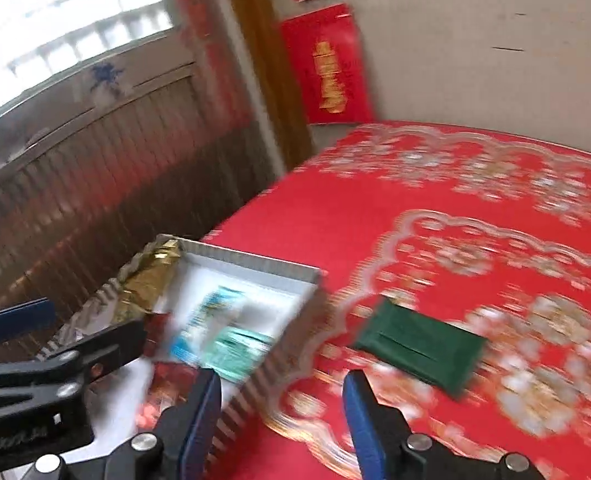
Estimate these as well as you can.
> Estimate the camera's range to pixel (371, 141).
0.563m
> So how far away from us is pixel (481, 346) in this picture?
0.202m
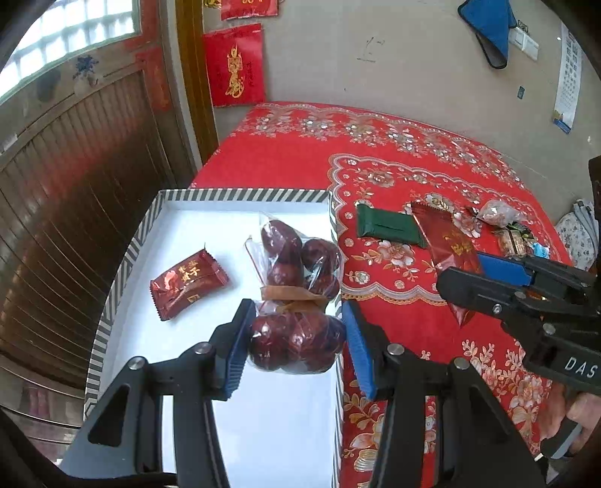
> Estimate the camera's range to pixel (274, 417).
0.150m
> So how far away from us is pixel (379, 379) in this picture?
0.066m
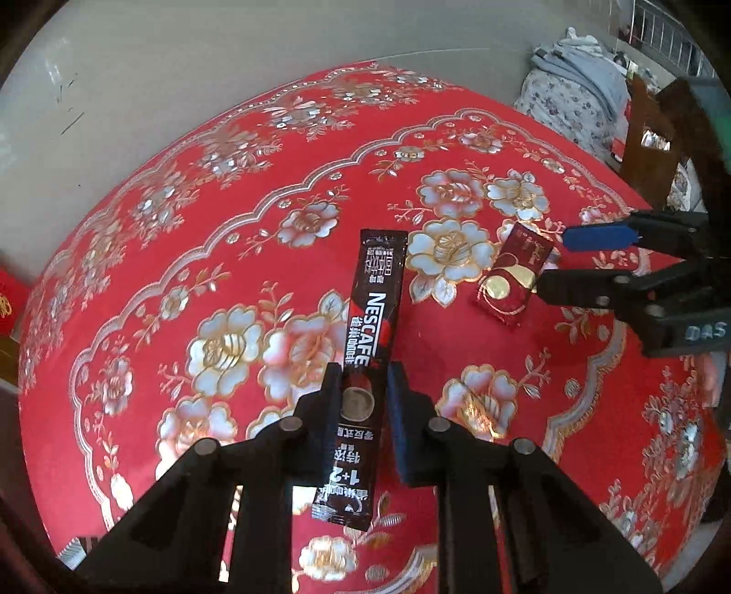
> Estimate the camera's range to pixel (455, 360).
0.142m
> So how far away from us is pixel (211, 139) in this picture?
0.302m
